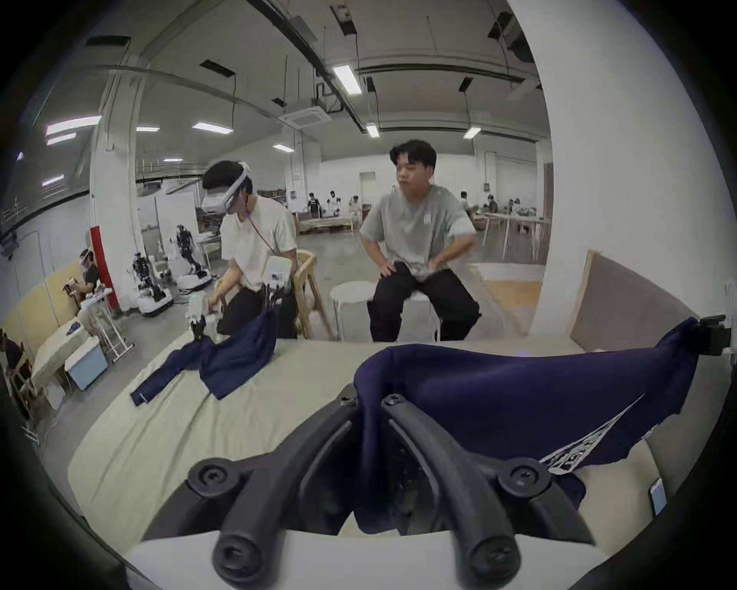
**Checking: how far is pixel (358, 331) from my camera right now?**
approx. 136.4cm

**Depth to pixel (458, 249), please.**
approx. 98.0cm

**What's the depth to pixel (223, 371)?**
approx. 65.6cm

**which one closer to camera, pixel (383, 417) or pixel (475, 342)?**
pixel (383, 417)

**Pixel (383, 417) to pixel (458, 249), how far?**
approx. 102.6cm

**what's the real distance pixel (406, 180) to pixel (358, 331)**
approx. 91.4cm

**Is pixel (185, 214) nearer to the camera than pixel (406, 180), or the other way round?**
pixel (406, 180)

**Distance between pixel (185, 214) and pixel (475, 342) please**
approx. 545.1cm

